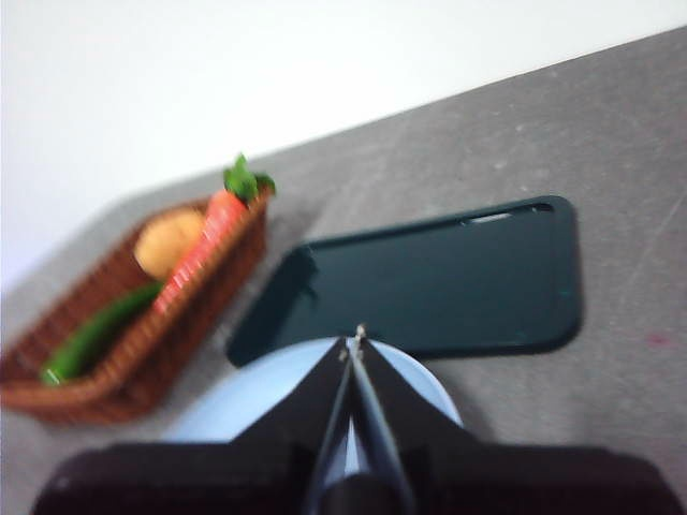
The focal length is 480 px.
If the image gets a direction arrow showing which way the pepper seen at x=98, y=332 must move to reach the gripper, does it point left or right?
Right
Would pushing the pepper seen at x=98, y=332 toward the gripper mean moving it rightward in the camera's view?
Yes
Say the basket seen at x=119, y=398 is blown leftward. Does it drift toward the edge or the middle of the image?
The edge
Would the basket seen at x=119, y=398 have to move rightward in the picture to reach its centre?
Yes
